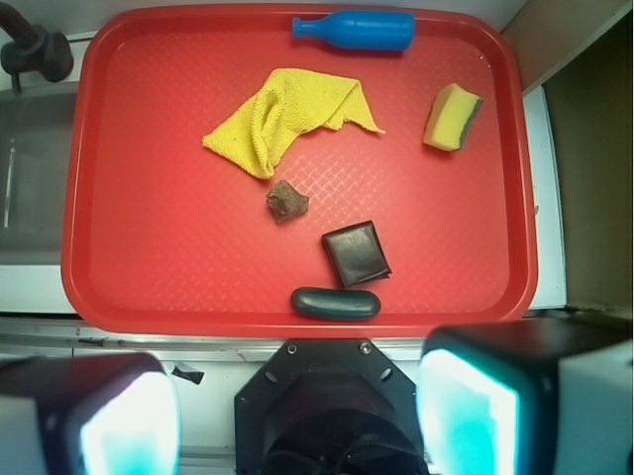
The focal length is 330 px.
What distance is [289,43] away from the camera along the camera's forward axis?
1.013 feet

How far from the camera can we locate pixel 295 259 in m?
0.29

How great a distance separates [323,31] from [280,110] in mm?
87

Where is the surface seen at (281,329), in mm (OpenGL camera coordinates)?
(-16, -72, -271)

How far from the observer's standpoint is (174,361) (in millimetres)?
284

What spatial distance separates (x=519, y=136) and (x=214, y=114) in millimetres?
286

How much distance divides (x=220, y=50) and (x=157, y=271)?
0.716ft

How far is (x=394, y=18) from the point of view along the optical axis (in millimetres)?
286

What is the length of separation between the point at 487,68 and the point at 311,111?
186mm

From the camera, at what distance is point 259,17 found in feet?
0.98

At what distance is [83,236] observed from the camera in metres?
0.28

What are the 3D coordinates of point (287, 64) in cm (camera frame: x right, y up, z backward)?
(-1.3, 17.0, -30.7)

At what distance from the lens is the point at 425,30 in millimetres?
306

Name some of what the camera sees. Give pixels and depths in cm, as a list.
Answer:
- blue bottle (357, 29): 28.7 cm
- black block (355, 254): 27.7 cm
- green sponge (454, 117): 28.4 cm
- yellow knitted cloth (282, 120): 29.4 cm
- red tray (129, 297): 28.6 cm

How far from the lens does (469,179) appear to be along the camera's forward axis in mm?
302
